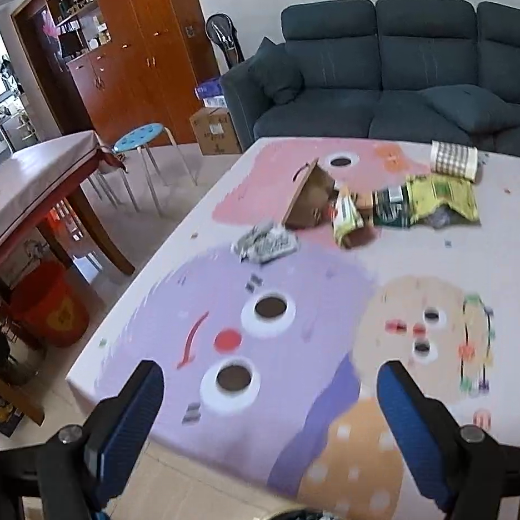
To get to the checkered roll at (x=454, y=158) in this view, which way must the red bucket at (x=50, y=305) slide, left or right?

Right

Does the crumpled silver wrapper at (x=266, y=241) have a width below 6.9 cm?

No

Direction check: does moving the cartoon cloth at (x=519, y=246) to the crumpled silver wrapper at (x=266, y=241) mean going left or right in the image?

Left

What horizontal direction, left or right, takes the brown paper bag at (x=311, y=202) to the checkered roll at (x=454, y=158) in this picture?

Right

